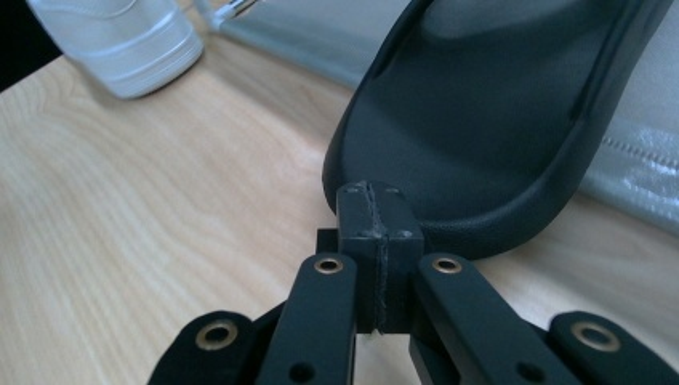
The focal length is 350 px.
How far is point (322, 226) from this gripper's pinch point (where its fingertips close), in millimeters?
51

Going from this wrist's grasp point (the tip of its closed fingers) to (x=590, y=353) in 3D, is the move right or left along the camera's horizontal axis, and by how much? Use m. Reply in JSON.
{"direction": "right", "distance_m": 0.029}

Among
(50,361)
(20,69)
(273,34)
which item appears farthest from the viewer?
(20,69)

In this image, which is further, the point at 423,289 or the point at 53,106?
the point at 53,106

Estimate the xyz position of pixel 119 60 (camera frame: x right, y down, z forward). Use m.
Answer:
(-0.152, -0.091, 0.239)

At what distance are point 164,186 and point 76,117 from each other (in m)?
0.137

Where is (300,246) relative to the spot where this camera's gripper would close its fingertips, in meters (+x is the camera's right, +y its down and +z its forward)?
(-0.026, 0.018, 0.044)

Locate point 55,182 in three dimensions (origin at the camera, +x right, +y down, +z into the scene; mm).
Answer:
(-188, -7, 229)

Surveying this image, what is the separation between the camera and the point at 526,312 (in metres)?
0.121

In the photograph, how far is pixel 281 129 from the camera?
0.675 feet

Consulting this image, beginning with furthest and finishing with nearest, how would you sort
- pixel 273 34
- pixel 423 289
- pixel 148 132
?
pixel 273 34, pixel 148 132, pixel 423 289

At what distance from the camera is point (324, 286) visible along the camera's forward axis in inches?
2.59

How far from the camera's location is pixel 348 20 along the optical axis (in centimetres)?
25.0

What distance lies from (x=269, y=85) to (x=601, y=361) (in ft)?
0.734

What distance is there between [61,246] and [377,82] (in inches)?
7.66

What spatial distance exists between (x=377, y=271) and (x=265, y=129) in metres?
0.151

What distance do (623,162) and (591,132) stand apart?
0.138ft

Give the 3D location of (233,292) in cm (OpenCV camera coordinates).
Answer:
(-4.6, 4.4, 15.1)

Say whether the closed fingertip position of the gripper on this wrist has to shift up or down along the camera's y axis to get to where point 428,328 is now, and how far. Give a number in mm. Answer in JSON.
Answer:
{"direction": "down", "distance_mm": 21}

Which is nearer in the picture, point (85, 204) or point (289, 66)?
point (85, 204)

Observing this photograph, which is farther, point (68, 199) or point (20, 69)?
point (20, 69)

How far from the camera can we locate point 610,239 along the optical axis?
0.127 m

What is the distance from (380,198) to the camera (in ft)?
0.313

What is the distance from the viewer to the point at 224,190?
0.188 m

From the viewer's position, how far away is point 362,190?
0.101m

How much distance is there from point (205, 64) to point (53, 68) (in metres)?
0.186

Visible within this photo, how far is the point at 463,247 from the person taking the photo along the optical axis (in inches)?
4.11
